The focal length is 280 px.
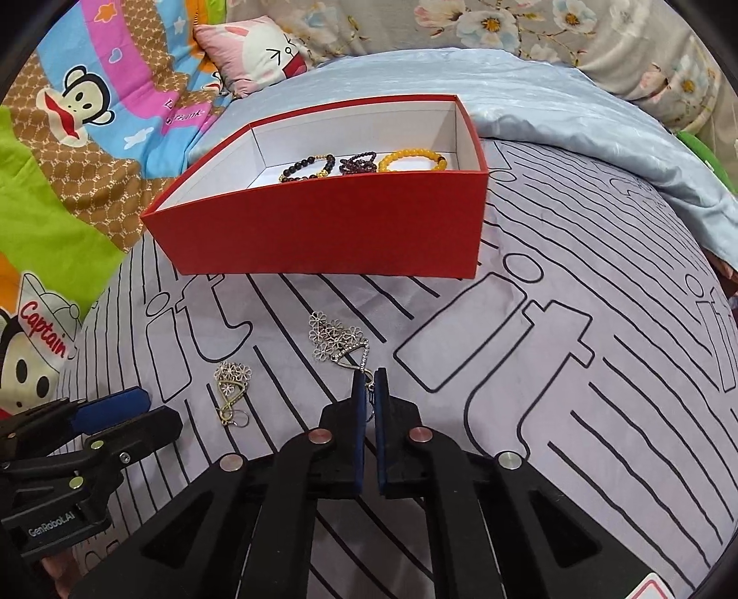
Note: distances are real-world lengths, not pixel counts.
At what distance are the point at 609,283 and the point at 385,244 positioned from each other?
0.480ft

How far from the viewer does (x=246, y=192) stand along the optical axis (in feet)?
0.417

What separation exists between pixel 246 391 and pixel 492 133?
13.55 inches

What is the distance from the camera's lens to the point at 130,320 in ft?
0.599

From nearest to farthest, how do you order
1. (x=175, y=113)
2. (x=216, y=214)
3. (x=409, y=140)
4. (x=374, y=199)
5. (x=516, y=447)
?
(x=516, y=447), (x=374, y=199), (x=216, y=214), (x=409, y=140), (x=175, y=113)

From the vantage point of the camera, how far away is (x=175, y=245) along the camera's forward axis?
0.172 m

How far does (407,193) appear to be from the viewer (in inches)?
4.58

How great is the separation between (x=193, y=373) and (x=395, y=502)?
5.25 inches

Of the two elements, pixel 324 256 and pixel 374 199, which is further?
pixel 324 256

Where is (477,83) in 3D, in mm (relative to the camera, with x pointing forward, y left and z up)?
(366, -192, 409)

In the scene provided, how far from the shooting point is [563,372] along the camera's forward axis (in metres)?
0.114

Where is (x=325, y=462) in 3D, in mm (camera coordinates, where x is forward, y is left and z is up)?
(70, 12, -42)

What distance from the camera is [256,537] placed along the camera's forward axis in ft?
0.131

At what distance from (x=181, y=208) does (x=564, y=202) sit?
0.284 metres

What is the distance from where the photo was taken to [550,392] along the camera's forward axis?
0.362ft

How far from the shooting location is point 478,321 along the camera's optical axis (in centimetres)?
13.8

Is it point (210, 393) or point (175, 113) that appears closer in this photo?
point (210, 393)
